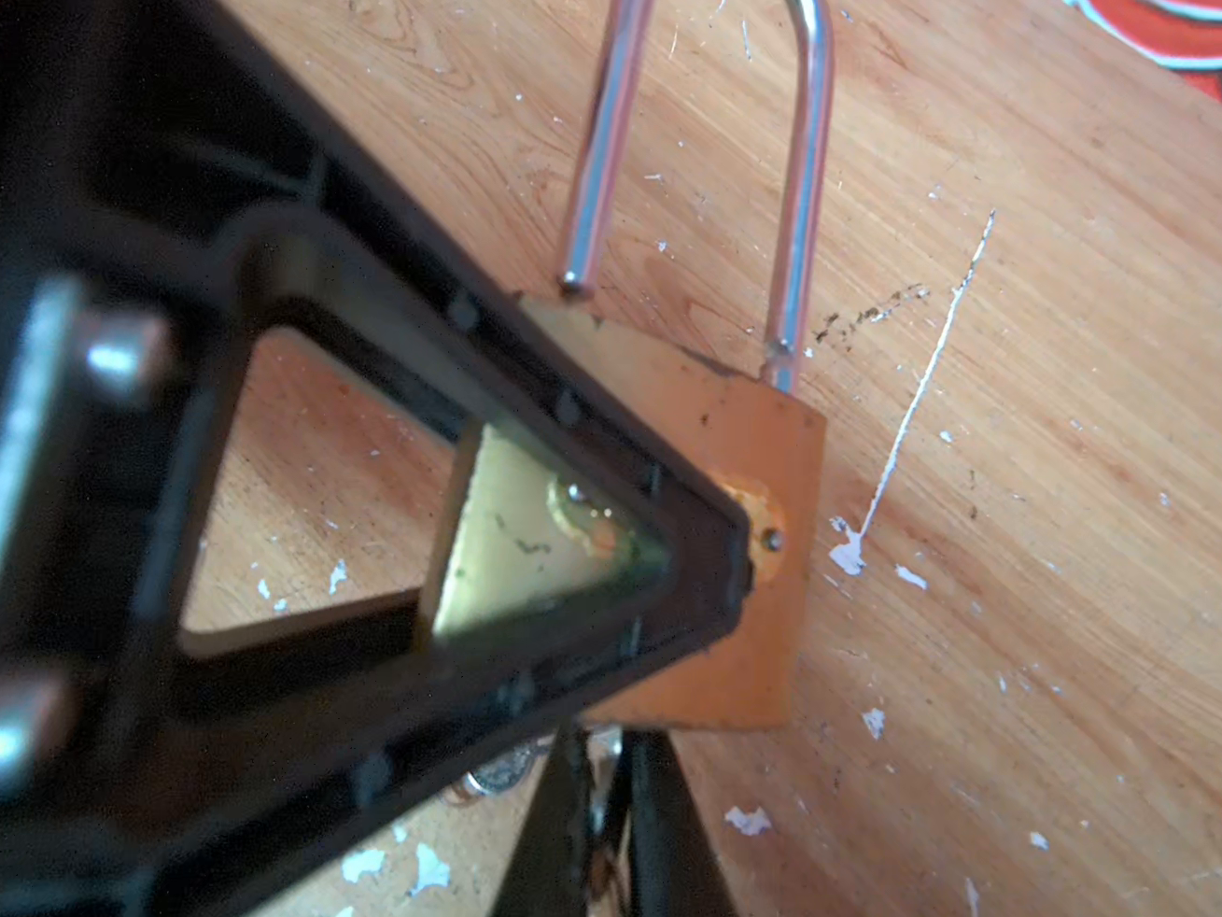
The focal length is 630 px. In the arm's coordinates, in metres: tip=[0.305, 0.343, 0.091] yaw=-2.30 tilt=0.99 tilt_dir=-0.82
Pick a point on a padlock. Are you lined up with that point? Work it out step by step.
Padlock: at (759, 653)
Spot straight below the gripper: (560, 756)
Error right in the image ~ 0.021 m
Error up in the image ~ 0.011 m
Image right, in the arm's axes = (cos(yaw), sin(yaw)) = (cos(-2.30), sin(-2.30)) = (-0.666, -0.746)
Image up, in the arm's axes = (-sin(yaw), cos(yaw)) = (0.746, -0.666)
Move = error right * image right + error up * image up = 0.021 * (-0.666, -0.746) + 0.011 * (0.746, -0.666) = (-0.006, -0.023) m
New position = tip + move = (0.305, 0.343) + (-0.006, -0.023) = (0.299, 0.320) m
Distance to move = sqrt((-0.006)**2 + (-0.023)**2) = 0.024 m
Lined up (within 0.02 m)? 0.024 >= 0.02, so no
